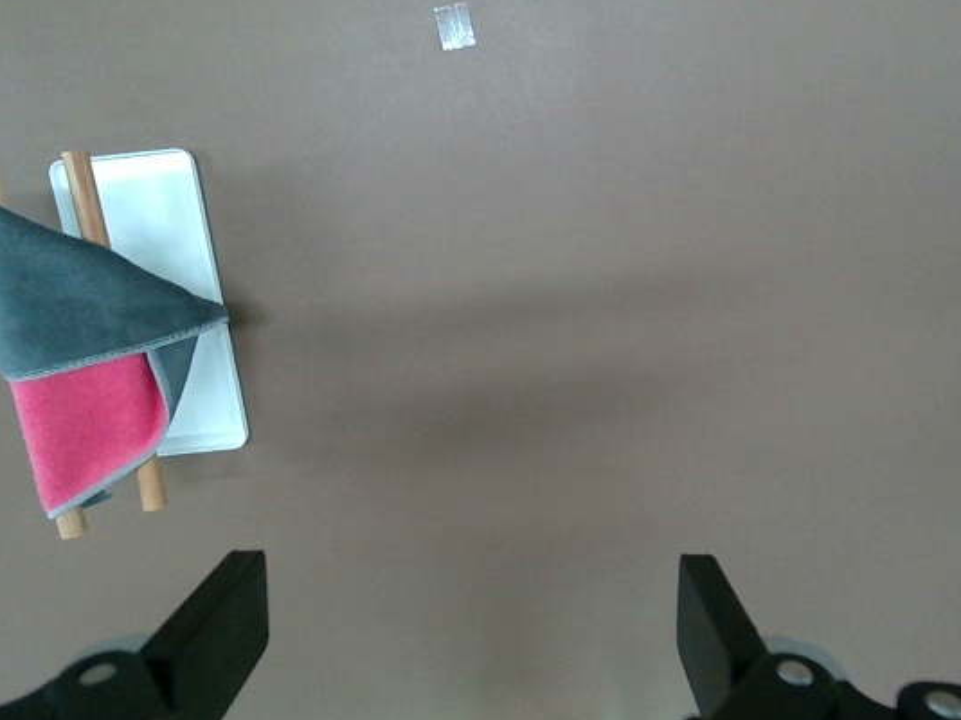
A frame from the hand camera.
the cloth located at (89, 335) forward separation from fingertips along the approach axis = 26.7 cm.
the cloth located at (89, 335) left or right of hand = Left.
